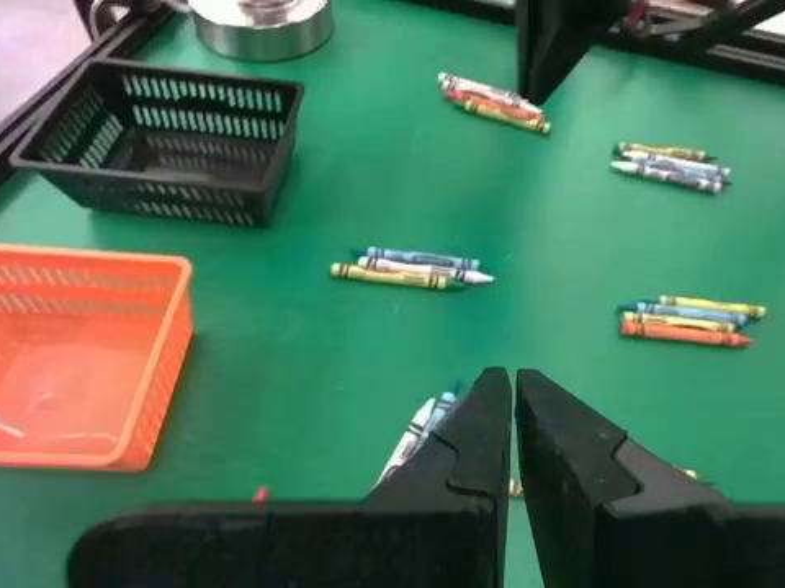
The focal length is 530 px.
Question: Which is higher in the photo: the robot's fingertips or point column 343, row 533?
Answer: the robot's fingertips

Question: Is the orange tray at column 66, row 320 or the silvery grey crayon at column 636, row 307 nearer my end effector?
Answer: silvery grey crayon

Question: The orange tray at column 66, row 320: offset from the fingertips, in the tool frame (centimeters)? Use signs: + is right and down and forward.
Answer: (-25.4, 6.6, 19.8)

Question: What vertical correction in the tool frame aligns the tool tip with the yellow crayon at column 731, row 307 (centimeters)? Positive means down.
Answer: 7.9

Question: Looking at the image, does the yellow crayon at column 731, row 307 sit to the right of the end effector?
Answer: yes

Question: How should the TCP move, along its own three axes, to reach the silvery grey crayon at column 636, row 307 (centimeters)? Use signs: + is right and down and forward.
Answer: (10.8, 7.6, 24.8)

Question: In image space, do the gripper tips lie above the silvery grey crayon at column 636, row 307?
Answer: no

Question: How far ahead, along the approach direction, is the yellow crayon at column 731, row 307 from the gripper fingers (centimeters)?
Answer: 25.5

